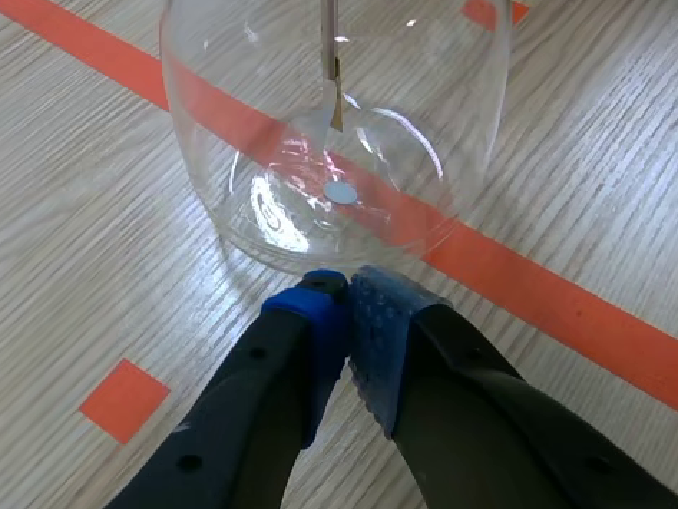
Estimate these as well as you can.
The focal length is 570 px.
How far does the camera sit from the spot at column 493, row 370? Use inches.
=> It's about 3.5 inches away.
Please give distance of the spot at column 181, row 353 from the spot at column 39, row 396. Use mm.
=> It's about 45 millimetres.
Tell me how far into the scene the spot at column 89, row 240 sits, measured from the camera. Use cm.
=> 19.3 centimetres from the camera.
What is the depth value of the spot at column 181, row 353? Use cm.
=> Its depth is about 16.9 centimetres.
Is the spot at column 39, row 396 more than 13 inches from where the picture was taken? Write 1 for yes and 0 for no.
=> 0
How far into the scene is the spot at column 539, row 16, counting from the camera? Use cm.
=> Estimated at 24.2 centimetres.
